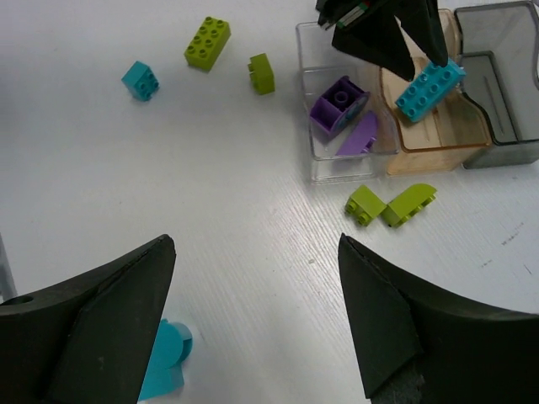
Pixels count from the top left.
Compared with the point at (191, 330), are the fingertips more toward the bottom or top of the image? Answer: top
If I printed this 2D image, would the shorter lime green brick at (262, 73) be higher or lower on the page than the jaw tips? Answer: higher
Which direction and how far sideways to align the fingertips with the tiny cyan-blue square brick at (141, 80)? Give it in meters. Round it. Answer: left by 0.15 m
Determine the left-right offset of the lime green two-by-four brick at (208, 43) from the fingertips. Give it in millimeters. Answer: left by 71 mm
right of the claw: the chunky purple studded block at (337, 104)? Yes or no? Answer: yes
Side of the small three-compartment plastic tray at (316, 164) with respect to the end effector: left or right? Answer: right
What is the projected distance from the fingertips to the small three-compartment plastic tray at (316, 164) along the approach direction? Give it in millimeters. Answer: approximately 149 mm
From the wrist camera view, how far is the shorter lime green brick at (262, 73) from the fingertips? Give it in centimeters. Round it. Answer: approximately 28 cm
